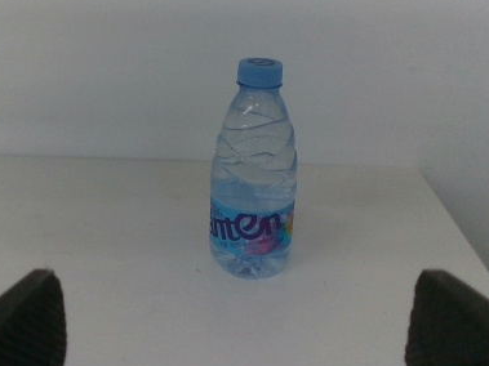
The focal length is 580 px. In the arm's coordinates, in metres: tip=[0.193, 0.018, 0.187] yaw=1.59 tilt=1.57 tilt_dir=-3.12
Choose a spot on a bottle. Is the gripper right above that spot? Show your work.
Bottle: at (250, 172)
Where the gripper would land: below the image
Gap right in the image ~ 0.024 m
Gap up in the image ~ 0.299 m
Image right, in the arm's axes = (cos(yaw), sin(yaw)) = (cos(1.59), sin(1.59)) = (-0.019, 1.000)
Image up, in the arm's axes = (-sin(yaw), cos(yaw)) = (-1.000, -0.019)
Move = gap right * image right + gap up * image up = 0.024 * (-0.019, 1.000) + 0.299 * (-1.000, -0.019) = (-0.299, 0.018) m
New position = tip + move = (0.193, 0.018) + (-0.299, 0.018) = (-0.106, 0.036) m
Length of the move = sqrt((-0.299)**2 + 0.018**2) = 0.300 m
Lined up (within 0.02 m)? 0.300 >= 0.02, so no
